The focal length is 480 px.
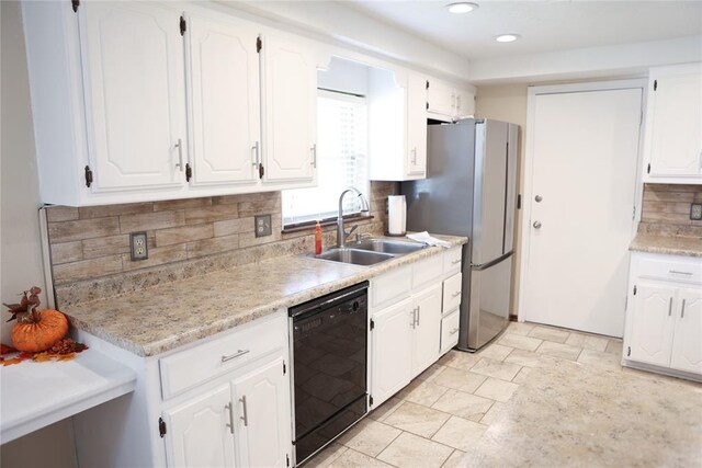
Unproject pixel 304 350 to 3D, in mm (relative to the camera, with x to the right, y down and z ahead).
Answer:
(-208, 518, 2150)

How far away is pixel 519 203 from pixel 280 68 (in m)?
2.76

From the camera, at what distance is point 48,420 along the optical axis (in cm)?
140

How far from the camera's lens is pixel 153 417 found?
1.56m

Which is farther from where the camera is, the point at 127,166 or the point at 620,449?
the point at 127,166

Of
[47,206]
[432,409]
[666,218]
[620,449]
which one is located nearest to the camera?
[620,449]

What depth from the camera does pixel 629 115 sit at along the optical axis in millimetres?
3775

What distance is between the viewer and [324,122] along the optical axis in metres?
3.17

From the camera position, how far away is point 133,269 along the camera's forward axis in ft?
6.91

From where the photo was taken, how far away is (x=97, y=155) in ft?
5.42

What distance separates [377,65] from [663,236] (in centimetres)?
251

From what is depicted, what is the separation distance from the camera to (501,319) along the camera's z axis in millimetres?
4090

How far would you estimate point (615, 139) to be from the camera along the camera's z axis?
3840 millimetres

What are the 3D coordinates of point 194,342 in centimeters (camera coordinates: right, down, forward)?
(-54, 37, 166)

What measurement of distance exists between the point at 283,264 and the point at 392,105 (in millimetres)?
1429

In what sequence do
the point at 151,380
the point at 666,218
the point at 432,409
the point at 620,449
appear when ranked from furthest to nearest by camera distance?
the point at 666,218, the point at 432,409, the point at 151,380, the point at 620,449

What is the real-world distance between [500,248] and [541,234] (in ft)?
1.95

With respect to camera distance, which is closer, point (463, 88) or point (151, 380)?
point (151, 380)

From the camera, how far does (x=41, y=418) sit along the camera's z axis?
1378mm

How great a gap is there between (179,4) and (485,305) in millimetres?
2942

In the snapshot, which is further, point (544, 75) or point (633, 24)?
point (544, 75)

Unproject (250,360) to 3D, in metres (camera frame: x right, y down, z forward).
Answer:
(-0.39, 0.49, 1.88)

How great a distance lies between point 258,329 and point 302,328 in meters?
0.27
